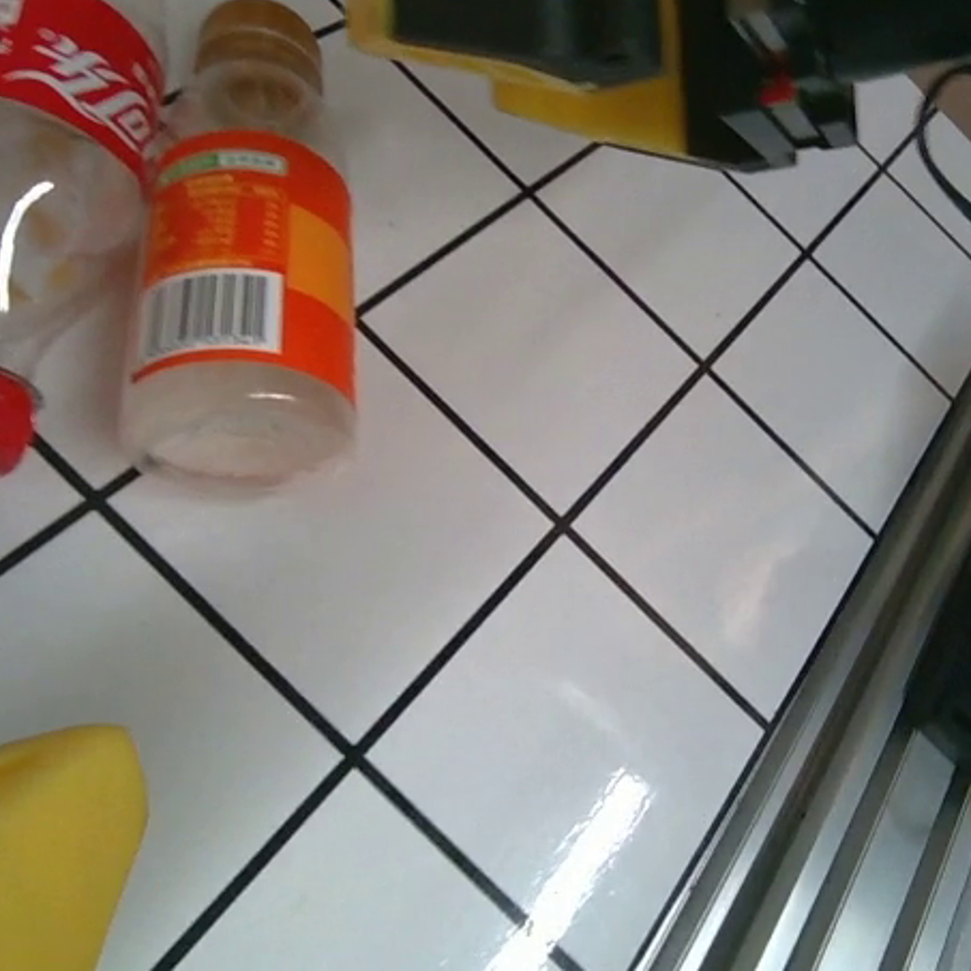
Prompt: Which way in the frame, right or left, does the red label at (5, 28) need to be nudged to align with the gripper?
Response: right

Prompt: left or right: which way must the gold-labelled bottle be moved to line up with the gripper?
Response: right

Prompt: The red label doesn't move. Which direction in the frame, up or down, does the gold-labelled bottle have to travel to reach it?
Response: up

